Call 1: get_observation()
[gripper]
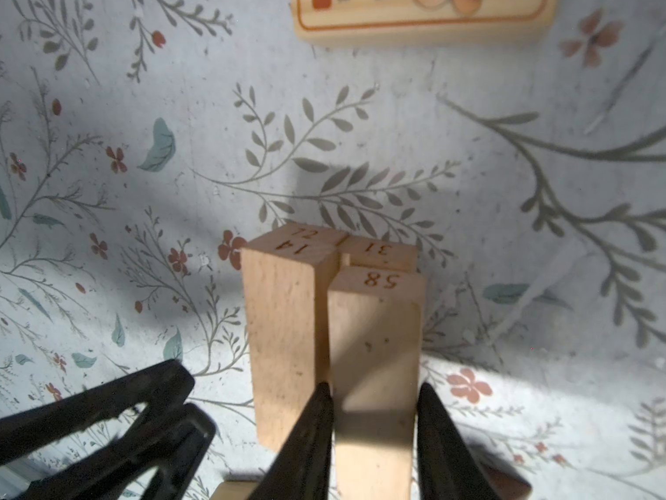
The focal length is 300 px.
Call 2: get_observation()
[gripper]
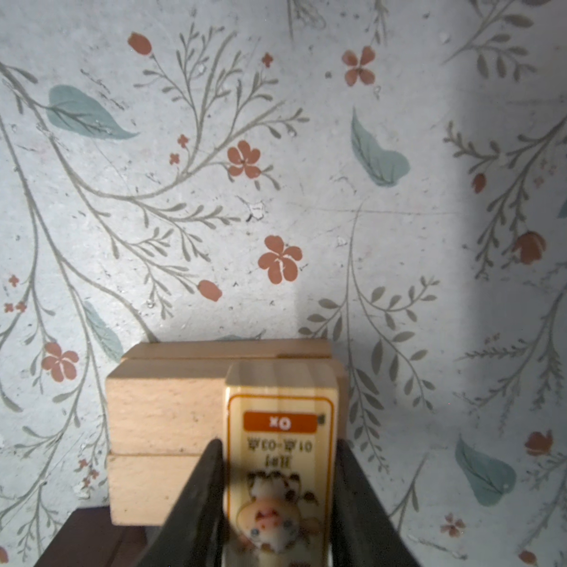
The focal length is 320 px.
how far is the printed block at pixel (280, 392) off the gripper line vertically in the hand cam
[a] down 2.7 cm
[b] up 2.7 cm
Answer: [b] up 2.7 cm
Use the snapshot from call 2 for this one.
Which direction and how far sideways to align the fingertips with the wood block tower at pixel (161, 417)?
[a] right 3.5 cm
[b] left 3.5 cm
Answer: [b] left 3.5 cm
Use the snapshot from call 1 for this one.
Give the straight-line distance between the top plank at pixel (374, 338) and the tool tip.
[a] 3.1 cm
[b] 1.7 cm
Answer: [a] 3.1 cm
